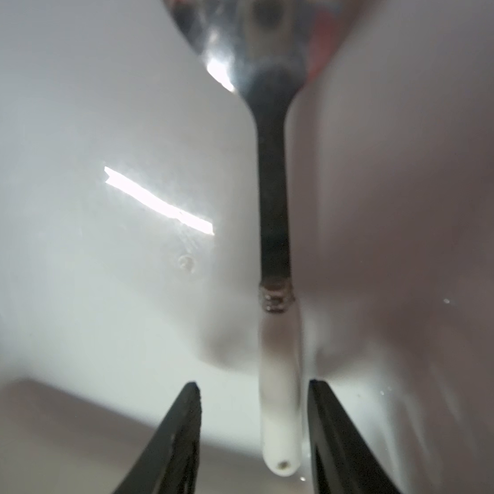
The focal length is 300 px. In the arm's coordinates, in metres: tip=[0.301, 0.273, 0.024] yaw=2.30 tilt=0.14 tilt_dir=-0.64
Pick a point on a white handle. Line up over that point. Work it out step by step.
White handle: at (287, 452)
Going straight down, the gripper lands at: (256, 403)
Offset right in the image ≈ 0.011 m
Offset up in the image ≈ -0.015 m
Image right, in the arm's axes = (cos(yaw), sin(yaw)) = (cos(2.30), sin(2.30)) = (-0.666, 0.746)
Image up, in the arm's axes = (-sin(yaw), cos(yaw)) = (-0.746, -0.666)
Move = offset right * image right + offset up * image up = 0.011 * (-0.666, 0.746) + (-0.015) * (-0.746, -0.666) = (0.004, 0.018) m
Goal = tip + move = (0.301, 0.273) + (0.004, 0.018) = (0.305, 0.291) m
Distance to move = sqrt(0.004^2 + 0.018^2) = 0.018 m
Lined up before moving (within 0.02 m)? 0.018 < 0.02, so yes
